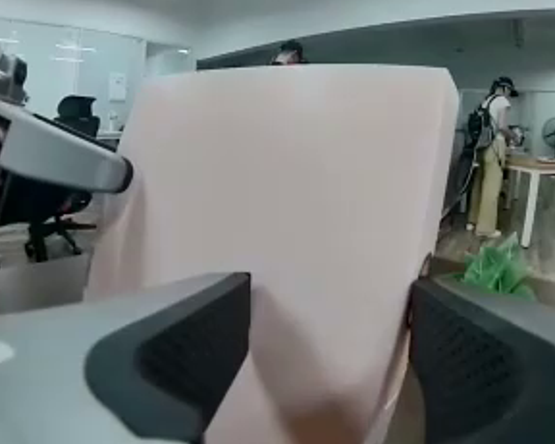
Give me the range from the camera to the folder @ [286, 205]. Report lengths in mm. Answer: 109 mm.
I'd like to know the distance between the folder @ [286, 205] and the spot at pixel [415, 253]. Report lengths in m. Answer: 0.049 m.
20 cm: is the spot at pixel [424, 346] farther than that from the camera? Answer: No.
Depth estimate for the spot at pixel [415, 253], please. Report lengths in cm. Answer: 8.9 cm.
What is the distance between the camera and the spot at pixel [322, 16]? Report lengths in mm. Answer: 2856 mm.
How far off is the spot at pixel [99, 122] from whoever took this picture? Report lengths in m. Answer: 2.111 m.
